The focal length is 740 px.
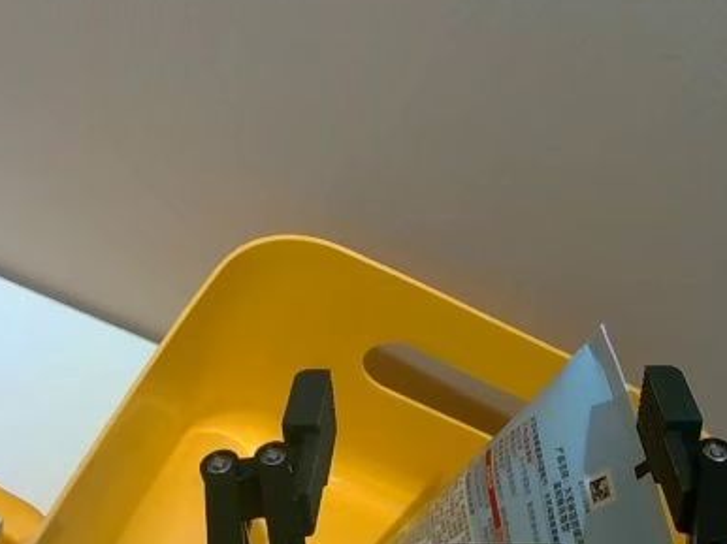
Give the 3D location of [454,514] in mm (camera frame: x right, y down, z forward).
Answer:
(26, 68, 209)

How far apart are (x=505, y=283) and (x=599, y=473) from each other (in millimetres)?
110

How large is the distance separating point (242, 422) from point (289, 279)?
0.092 metres

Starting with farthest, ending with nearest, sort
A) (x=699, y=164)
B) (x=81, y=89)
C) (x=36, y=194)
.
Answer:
(x=36, y=194) > (x=81, y=89) > (x=699, y=164)

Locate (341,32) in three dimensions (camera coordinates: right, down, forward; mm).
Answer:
(-6, -70, 216)

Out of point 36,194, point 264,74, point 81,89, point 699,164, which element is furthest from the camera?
point 36,194

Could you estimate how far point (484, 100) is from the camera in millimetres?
219

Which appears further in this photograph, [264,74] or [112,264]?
[112,264]

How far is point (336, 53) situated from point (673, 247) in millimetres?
126

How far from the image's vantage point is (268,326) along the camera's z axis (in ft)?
0.924

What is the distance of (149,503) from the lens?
0.982 feet

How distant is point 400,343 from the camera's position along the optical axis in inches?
11.84

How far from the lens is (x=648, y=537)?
0.514 ft

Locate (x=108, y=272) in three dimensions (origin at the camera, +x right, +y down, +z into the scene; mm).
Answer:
(-108, 0, 329)

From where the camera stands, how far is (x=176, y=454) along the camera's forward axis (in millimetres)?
312

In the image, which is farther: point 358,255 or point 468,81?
point 358,255

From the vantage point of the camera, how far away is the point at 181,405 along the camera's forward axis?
28.4 centimetres

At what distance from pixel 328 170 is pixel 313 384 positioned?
0.109 metres

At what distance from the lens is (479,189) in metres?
0.242

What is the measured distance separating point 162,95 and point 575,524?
0.185 m

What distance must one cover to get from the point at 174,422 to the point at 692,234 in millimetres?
197

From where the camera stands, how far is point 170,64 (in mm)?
242
